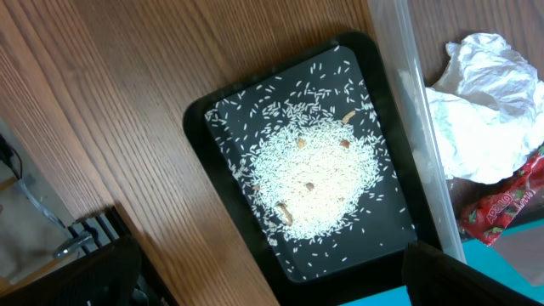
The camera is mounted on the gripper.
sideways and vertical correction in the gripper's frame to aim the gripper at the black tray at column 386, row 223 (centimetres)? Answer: right: 13.3 and down: 14.4
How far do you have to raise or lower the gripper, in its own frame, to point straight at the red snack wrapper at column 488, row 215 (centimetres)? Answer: down: 10.2
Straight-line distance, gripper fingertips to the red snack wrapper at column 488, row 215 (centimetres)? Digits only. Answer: 27.8
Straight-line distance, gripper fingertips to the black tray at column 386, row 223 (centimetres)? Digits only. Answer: 26.9
